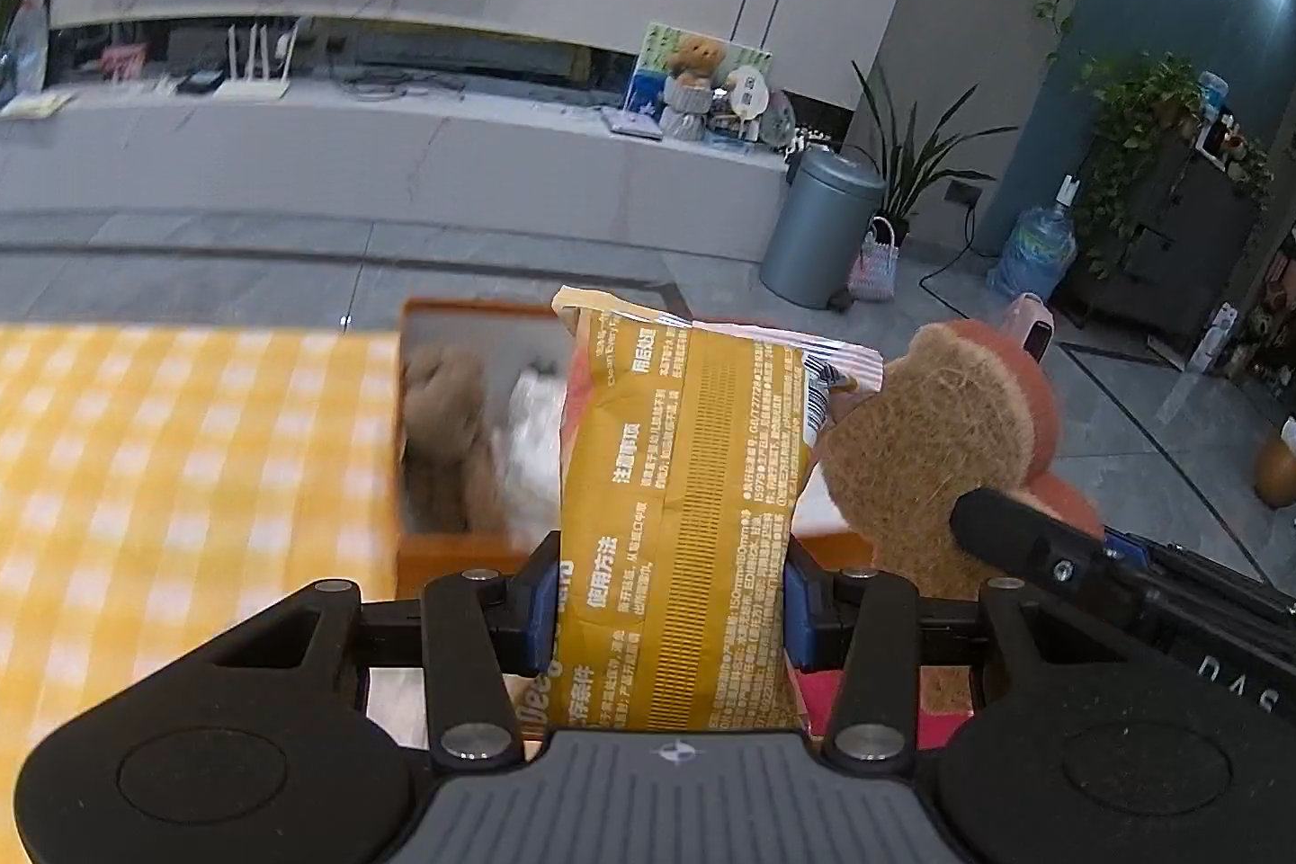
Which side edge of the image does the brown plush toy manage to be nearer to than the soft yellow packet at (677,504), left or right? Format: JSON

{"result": "left"}

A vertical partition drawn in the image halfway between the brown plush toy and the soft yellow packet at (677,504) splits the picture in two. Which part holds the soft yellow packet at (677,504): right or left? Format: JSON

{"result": "right"}

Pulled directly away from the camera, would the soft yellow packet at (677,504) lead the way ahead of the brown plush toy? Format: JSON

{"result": "no"}

